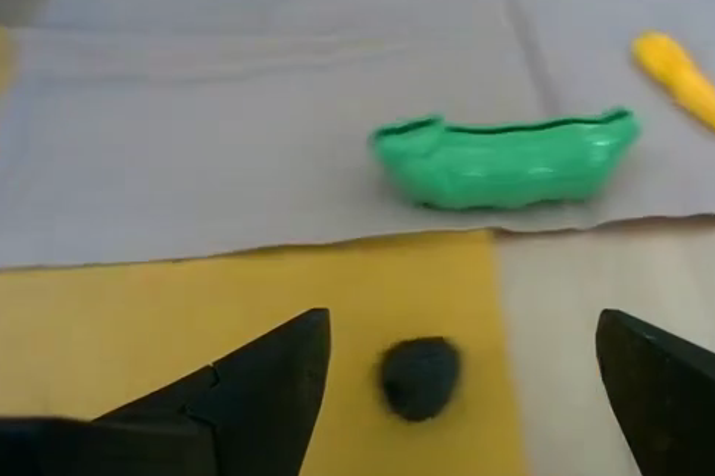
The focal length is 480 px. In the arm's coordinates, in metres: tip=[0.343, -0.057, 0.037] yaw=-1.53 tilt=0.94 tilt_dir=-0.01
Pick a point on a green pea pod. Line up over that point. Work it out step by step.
Green pea pod: pixel (503, 159)
Going straight down, the gripper lands at: (442, 374)
Gap right in the picture: about 0.023 m
Gap up in the picture: about 0.070 m
Picture right, in the arm's axes = (cos(yaw), sin(yaw)) = (cos(-1.53), sin(-1.53)) = (0.041, -0.999)
Picture up, in the arm's axes = (-sin(yaw), cos(yaw)) = (0.999, 0.041)
Move = gap right * picture right + gap up * picture up = 0.023 * (0.041, -0.999) + 0.070 * (0.999, 0.041) = (0.071, -0.020) m
New position = tip + move = (0.343, -0.057) + (0.071, -0.020) = (0.414, -0.077) m
Distance to move = sqrt(0.071^2 + (-0.020)^2) = 0.074 m
Lined up already (within 0.02 m)? 0.074 >= 0.02, so no
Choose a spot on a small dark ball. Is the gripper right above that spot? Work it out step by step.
Small dark ball: pixel (420, 376)
Going straight down, the gripper lands at: (442, 374)
Gap right in the picture: about -0.006 m
Gap up in the picture: about -0.001 m
Picture right, in the arm's axes = (cos(yaw), sin(yaw)) = (cos(-1.53), sin(-1.53)) = (0.041, -0.999)
Picture up, in the arm's axes = (-sin(yaw), cos(yaw)) = (0.999, 0.041)
Move = gap right * picture right + gap up * picture up = -0.006 * (0.041, -0.999) + (-0.001) * (0.999, 0.041) = (-0.001, 0.006) m
New position = tip + move = (0.343, -0.057) + (-0.001, 0.006) = (0.342, -0.051) m
Distance to move = sqrt((-0.001)^2 + 0.006^2) = 0.006 m
Lined up (within 0.02 m)? 0.006 < 0.02, so yes
